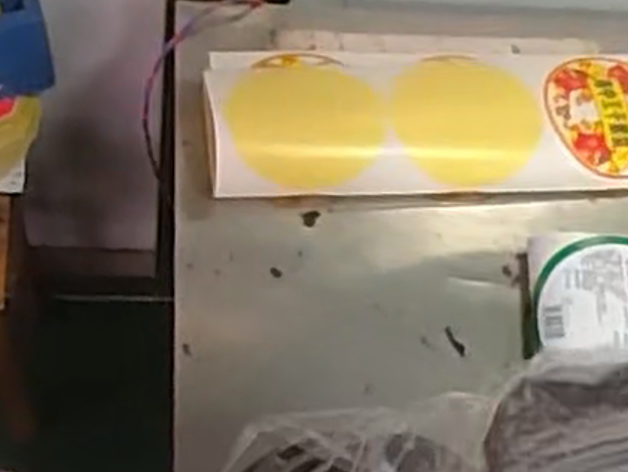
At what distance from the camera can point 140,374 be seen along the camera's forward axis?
60.90 inches

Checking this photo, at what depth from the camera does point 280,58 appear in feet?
3.205

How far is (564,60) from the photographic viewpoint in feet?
3.317

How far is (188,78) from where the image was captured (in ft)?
3.290

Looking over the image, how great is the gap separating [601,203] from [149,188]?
61.1 cm

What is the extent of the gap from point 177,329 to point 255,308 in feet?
0.227

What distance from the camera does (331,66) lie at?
0.982 metres

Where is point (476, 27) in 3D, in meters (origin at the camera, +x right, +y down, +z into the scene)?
(0.158, -0.202, 1.038)

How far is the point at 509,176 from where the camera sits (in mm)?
958

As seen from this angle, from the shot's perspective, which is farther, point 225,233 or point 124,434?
point 124,434

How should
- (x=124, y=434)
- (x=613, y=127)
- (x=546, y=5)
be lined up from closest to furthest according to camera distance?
(x=613, y=127)
(x=546, y=5)
(x=124, y=434)

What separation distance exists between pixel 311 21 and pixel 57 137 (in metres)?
0.406

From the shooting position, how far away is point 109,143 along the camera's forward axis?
1.280m

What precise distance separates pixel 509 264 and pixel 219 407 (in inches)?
11.45

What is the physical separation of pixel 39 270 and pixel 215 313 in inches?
28.51

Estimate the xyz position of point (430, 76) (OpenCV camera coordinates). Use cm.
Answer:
(10.9, -14.9, 99.4)

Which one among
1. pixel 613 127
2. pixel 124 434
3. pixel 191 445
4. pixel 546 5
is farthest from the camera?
pixel 124 434

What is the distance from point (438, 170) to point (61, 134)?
53.1 cm

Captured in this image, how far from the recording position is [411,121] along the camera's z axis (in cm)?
96.7

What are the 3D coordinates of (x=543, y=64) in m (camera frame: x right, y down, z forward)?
(0.215, -0.160, 1.004)

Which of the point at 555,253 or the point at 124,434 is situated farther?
the point at 124,434

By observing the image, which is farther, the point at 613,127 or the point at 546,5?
the point at 546,5

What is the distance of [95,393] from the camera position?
5.068 ft
